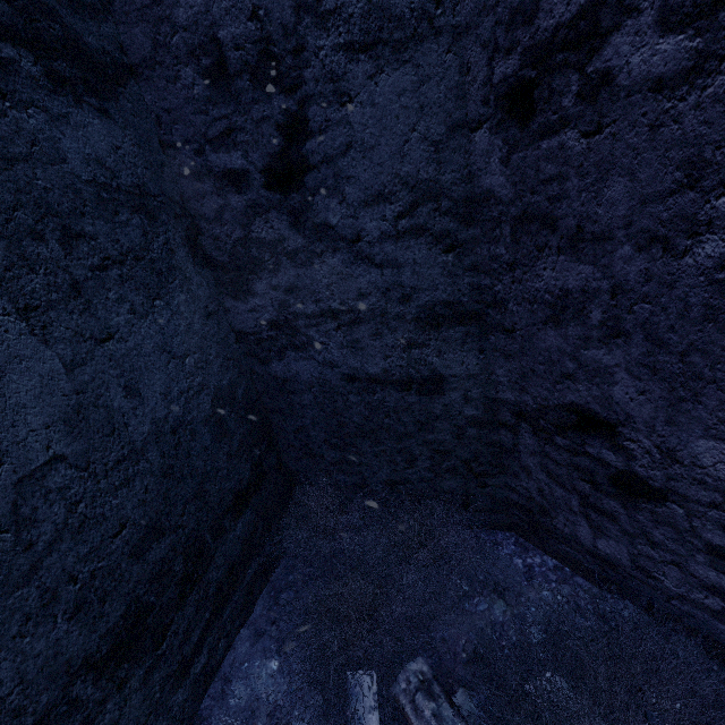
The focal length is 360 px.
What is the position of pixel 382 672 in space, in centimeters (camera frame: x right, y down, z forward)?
(11, 178, 208)

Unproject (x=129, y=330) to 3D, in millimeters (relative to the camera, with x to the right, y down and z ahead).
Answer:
(-1307, -181, 2035)

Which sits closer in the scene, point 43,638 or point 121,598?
point 43,638

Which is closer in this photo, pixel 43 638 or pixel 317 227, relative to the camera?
pixel 43 638

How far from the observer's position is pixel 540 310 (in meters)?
1.92

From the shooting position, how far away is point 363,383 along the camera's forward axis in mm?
2715

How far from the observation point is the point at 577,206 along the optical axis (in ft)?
5.24

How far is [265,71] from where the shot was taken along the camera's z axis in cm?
203

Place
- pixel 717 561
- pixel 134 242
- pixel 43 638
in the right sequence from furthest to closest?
pixel 134 242
pixel 717 561
pixel 43 638

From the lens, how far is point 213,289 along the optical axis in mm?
2684

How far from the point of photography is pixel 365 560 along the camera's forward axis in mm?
2652

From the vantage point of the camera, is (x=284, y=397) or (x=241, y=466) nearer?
(x=241, y=466)

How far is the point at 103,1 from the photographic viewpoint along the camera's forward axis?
2096 mm

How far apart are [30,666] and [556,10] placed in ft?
11.0

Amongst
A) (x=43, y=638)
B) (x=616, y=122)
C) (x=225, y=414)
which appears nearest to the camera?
(x=616, y=122)

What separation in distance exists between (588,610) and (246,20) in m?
3.73

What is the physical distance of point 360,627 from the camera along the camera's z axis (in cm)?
219

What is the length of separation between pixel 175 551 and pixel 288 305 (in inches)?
67.2

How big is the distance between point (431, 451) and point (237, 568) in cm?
165

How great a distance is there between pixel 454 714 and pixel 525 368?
5.94 ft

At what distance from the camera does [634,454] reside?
5.94 ft

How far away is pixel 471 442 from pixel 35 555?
2.46 m

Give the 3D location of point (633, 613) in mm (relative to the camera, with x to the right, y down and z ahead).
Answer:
(1608, 1487, 2148)
